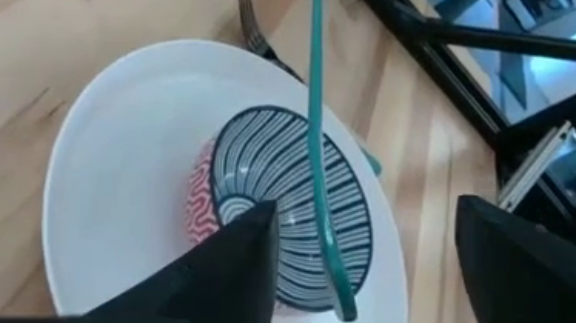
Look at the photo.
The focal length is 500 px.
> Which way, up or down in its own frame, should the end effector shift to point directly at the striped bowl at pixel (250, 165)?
down
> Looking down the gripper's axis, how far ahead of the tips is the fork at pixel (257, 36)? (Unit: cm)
32.1
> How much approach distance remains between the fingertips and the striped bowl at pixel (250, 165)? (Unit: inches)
7.3
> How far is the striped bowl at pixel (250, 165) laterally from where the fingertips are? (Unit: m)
0.053 to the left
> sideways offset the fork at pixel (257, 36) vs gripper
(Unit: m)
0.062 to the left
